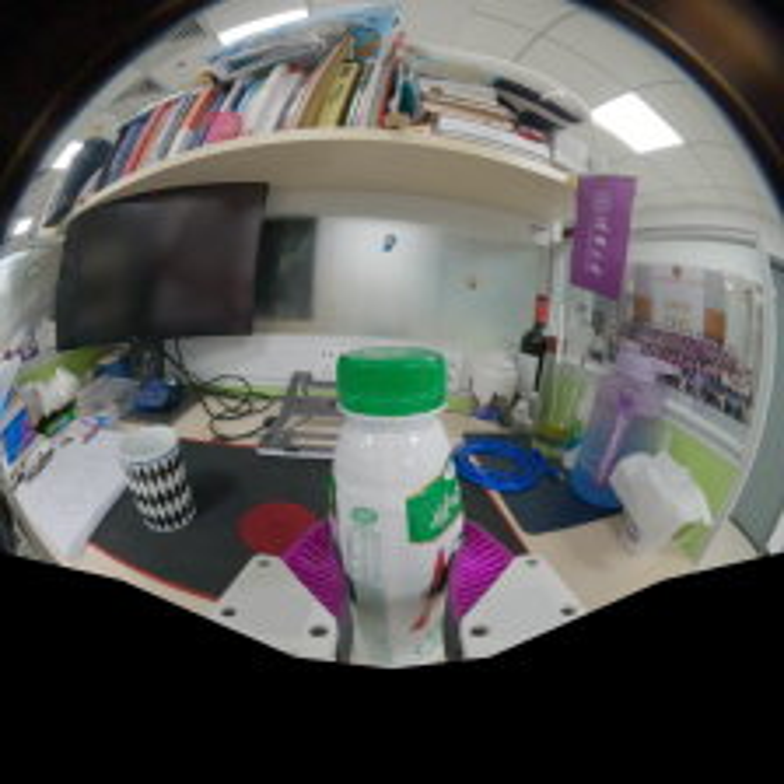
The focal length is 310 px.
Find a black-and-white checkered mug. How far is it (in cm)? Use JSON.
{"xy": [152, 460], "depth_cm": 21.5}
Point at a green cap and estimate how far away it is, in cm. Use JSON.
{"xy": [372, 383], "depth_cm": 8.7}
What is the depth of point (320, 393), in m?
0.59
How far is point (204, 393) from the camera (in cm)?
61.6
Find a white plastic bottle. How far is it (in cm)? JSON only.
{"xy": [397, 498], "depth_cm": 9.0}
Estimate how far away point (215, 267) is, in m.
0.49
